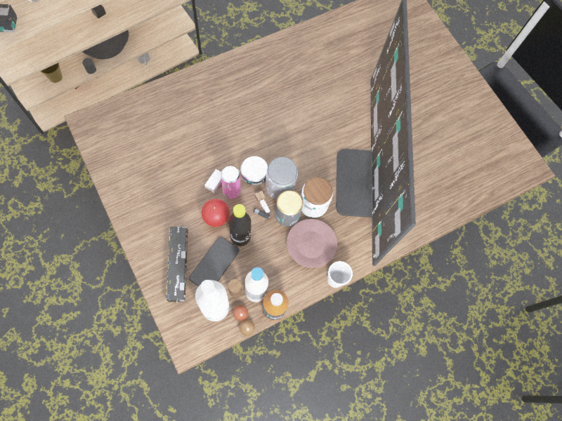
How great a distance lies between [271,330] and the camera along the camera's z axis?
2197 millimetres

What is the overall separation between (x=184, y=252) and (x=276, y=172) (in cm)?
34.2

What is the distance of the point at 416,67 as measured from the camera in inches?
68.91

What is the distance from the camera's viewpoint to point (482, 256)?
7.754ft

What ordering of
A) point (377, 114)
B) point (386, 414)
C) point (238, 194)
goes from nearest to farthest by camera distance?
point (377, 114)
point (238, 194)
point (386, 414)

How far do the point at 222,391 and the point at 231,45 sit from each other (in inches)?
65.81

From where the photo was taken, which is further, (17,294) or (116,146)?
(17,294)

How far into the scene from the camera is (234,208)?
129.9cm

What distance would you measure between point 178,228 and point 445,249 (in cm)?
137.3

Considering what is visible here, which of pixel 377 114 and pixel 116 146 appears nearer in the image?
pixel 377 114

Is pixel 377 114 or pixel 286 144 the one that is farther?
pixel 286 144

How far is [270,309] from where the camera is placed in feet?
4.367

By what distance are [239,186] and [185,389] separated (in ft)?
3.381

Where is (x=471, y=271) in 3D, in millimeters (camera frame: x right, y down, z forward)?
(858, 273, 2337)

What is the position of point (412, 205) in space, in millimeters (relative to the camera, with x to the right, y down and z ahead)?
(269, -11, 1062)

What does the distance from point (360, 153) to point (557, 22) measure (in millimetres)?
894

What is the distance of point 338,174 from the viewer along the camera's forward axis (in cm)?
159.0

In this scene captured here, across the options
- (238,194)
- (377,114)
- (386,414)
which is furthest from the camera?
(386,414)

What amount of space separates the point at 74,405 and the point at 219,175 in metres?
1.194

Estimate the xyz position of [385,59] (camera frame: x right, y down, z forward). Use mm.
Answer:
(279, -403, 1388)

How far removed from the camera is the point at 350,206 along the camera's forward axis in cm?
155.7

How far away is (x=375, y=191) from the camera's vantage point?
4.601 feet

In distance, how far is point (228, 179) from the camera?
142.8 cm
